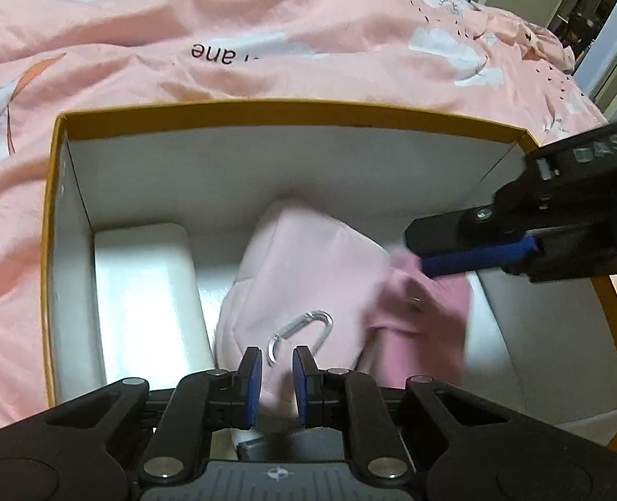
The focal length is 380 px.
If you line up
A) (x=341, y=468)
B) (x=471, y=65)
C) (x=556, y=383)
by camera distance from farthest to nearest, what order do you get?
(x=471, y=65) → (x=556, y=383) → (x=341, y=468)

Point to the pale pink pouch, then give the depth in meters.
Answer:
(305, 276), 0.203 meters

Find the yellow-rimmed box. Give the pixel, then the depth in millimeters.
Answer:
(286,108), 166 millimeters

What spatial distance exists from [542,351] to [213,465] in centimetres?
27.3

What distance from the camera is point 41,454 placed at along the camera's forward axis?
5.0 centimetres

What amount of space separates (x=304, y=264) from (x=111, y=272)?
10.3cm

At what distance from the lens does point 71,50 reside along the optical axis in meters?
0.246

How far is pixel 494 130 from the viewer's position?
22.9cm

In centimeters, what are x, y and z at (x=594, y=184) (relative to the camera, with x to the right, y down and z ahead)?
(9.4, -2.3, 9.8)

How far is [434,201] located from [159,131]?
0.720 feet

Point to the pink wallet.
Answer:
[420,317]

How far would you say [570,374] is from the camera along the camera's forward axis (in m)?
0.219

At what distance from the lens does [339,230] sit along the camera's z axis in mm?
226

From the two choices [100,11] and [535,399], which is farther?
[100,11]

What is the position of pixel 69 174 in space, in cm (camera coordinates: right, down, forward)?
(-10.0, -3.3, 13.6)

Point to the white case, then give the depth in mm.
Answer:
[145, 292], 182 mm

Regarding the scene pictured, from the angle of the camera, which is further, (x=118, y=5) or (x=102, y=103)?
(x=118, y=5)

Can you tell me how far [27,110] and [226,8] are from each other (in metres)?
0.254

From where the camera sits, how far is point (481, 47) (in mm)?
672

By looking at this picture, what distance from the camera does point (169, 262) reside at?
19.5cm

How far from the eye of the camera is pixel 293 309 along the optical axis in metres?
0.190

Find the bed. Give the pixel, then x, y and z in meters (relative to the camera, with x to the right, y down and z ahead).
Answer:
(19, 209), at (-0.172, -0.027, 0.180)
